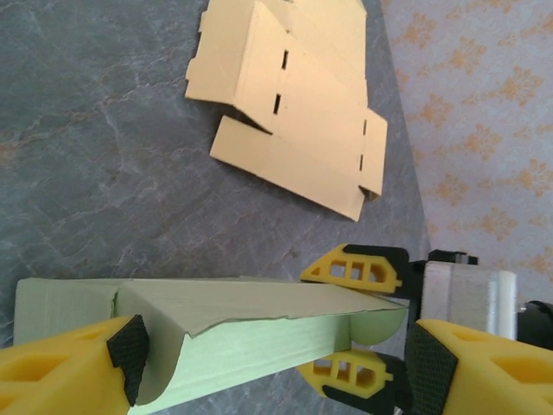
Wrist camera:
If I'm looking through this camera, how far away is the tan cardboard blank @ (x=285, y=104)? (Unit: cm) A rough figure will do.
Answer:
30
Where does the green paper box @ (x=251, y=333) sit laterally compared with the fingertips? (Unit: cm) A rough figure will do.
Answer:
1 left
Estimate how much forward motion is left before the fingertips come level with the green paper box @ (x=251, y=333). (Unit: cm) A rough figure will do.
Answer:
3
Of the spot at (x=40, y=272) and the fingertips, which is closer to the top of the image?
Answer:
the spot at (x=40, y=272)
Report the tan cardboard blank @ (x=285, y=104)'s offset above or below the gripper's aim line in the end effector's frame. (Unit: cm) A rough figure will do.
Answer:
2 up
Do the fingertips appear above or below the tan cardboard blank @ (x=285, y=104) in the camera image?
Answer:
below
